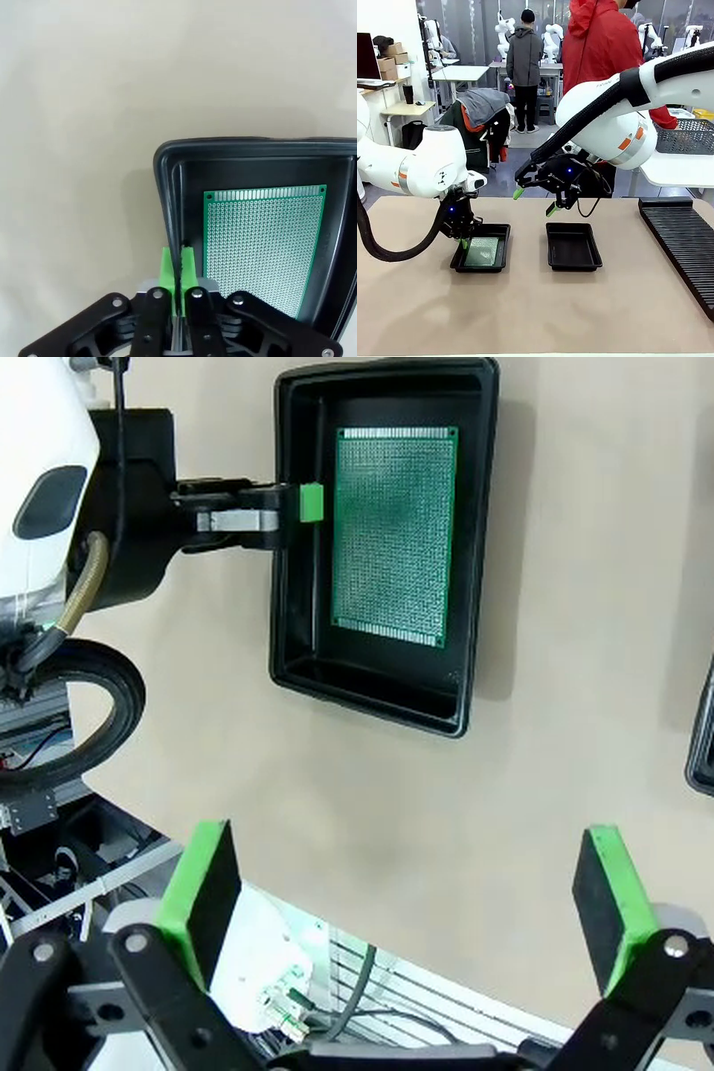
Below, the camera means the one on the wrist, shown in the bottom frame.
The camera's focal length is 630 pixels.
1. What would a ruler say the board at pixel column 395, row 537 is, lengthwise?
0.12 m
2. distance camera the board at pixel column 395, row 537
0.35 m
